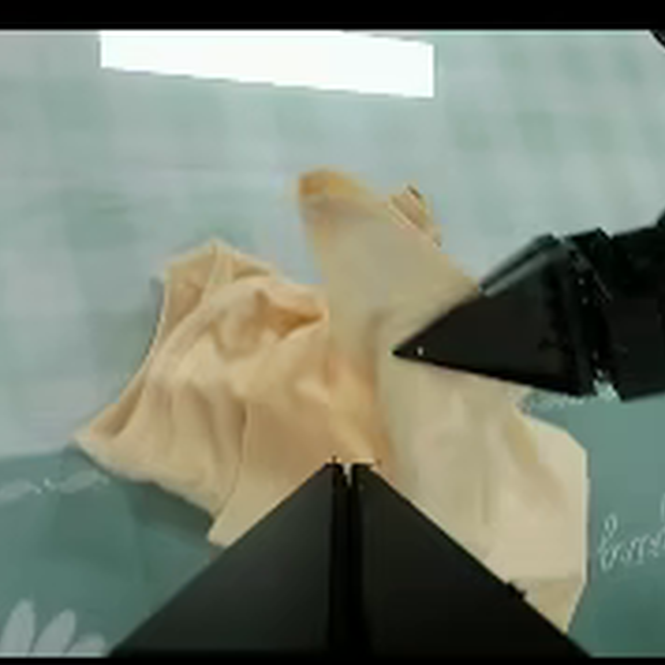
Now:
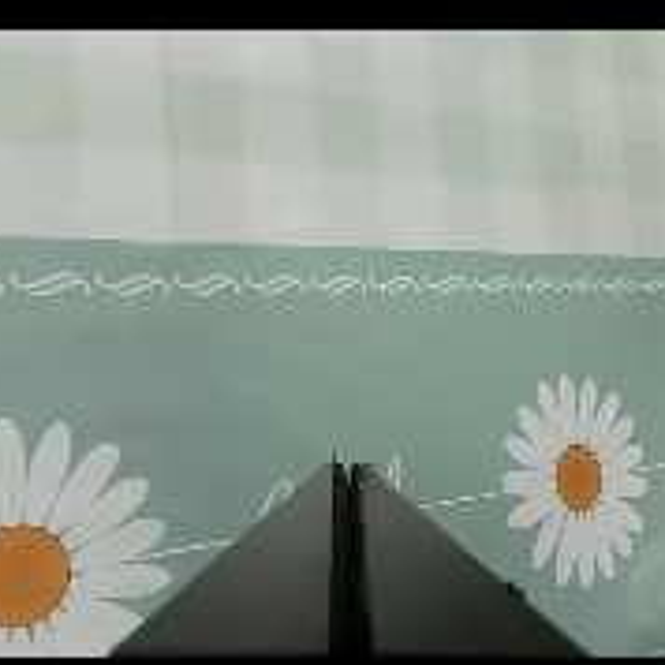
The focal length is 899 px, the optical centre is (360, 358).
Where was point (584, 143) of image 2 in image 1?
hidden
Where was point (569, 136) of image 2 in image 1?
hidden
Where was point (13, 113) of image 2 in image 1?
out of view
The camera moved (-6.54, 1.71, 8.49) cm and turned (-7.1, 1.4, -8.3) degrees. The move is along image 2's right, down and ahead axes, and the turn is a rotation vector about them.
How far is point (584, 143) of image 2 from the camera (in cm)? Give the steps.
Same point in image 1: hidden, so can't triangulate
Estimated depth ≈ 54.0 cm
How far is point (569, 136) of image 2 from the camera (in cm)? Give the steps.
Same point in image 1: hidden, so can't triangulate
Estimated depth ≈ 53.3 cm
